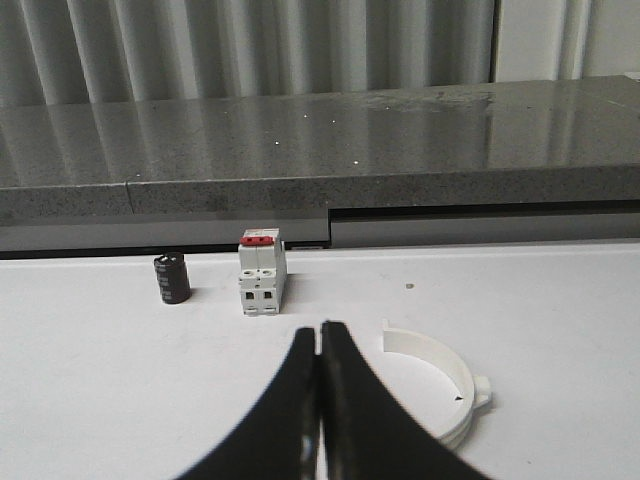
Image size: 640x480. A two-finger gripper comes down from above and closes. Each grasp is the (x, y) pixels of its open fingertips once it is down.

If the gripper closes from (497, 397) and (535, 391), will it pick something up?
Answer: No

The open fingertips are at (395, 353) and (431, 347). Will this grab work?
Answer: No

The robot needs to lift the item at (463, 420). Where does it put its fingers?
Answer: [[430, 382], [482, 370]]

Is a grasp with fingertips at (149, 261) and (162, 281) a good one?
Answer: No

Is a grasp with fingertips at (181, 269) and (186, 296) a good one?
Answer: Yes

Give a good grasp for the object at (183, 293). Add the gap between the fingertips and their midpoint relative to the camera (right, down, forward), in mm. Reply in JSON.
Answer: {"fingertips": [[137, 288], [206, 286]], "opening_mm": 72, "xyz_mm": [-149, 61, 507]}

